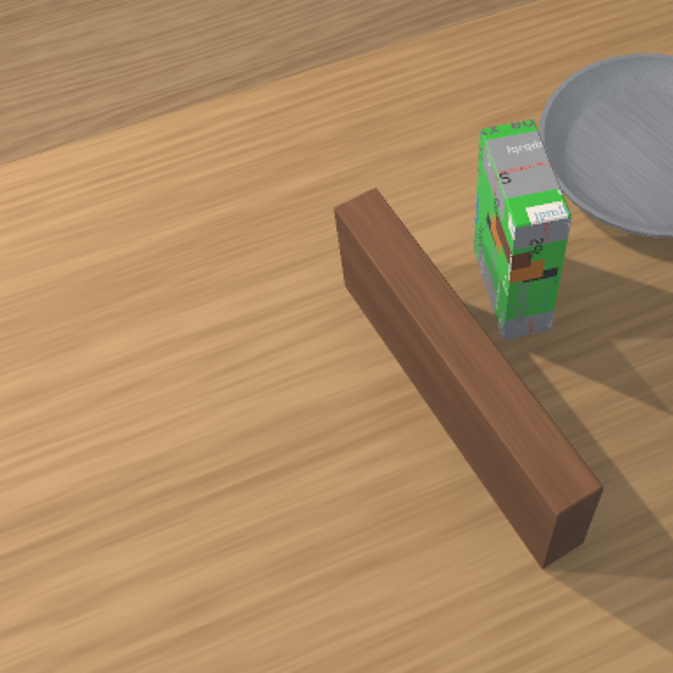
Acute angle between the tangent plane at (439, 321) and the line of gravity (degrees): 90
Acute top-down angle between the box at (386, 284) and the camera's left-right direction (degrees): 61
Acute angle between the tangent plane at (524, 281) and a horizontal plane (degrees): 90
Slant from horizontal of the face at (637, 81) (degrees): 31
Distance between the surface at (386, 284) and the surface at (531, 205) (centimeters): 8
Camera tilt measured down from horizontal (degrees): 59
